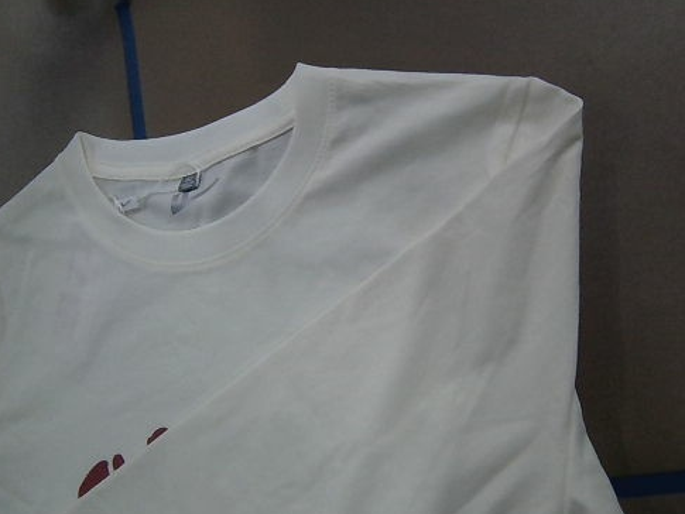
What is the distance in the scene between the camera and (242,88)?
40.4cm

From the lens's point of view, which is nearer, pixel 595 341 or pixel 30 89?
pixel 595 341

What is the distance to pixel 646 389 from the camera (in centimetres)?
29.8

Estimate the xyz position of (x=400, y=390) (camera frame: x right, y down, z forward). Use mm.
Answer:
(30, 70, 341)

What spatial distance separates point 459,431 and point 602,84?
0.18 meters

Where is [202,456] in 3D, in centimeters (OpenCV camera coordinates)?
(-8.3, 11.9, 38.4)

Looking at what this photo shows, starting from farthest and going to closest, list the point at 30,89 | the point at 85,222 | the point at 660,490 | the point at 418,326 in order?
the point at 30,89, the point at 85,222, the point at 418,326, the point at 660,490

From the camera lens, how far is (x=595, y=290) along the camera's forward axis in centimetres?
31.2

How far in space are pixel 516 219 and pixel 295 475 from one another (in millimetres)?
182

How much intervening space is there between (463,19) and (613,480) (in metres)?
0.24

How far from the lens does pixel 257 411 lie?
1.224 feet

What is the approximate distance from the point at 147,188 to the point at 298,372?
6.21 inches

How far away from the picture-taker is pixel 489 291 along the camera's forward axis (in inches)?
12.94

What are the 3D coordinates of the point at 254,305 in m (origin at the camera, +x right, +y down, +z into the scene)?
(-0.051, 0.029, 0.382)

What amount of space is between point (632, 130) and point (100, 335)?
33.4 centimetres

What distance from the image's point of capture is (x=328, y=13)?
0.39 m

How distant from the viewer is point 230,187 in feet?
1.30

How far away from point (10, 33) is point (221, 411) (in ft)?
1.06

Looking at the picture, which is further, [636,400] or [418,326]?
[418,326]

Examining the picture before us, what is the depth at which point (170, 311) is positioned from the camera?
0.41 meters

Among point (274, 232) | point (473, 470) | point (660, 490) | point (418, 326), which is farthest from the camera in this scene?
point (274, 232)

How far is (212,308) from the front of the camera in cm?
39.4

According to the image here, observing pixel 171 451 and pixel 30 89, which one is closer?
pixel 171 451
